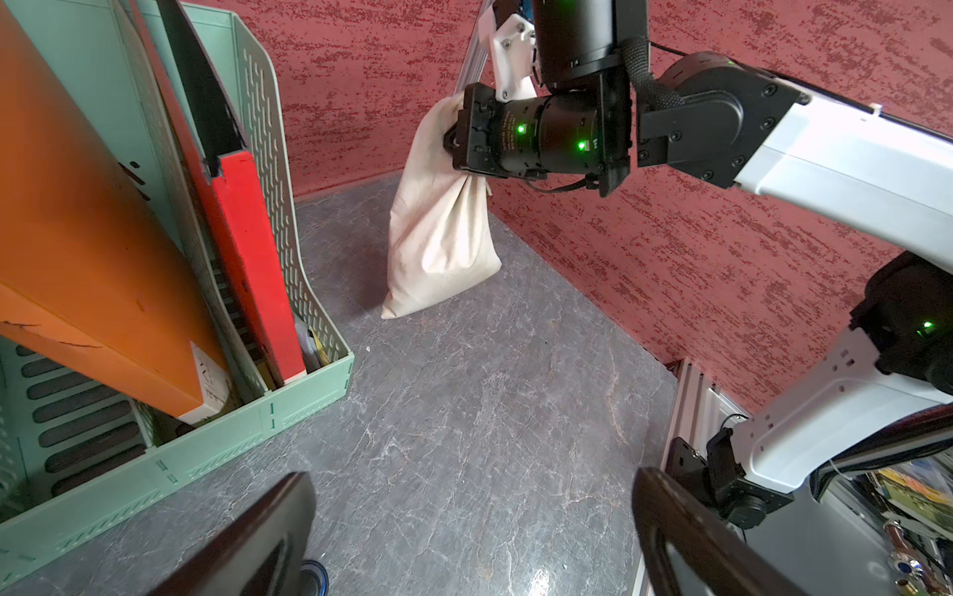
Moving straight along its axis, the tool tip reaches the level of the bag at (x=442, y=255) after 28.7 cm.
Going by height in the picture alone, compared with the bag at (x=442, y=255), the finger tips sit lower.
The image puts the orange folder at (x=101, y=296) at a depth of 19.2 cm.
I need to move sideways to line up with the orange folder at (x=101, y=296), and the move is 21.4 cm to the left.
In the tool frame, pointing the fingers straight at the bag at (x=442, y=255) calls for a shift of 3.4 cm to the left and 4.2 cm down.
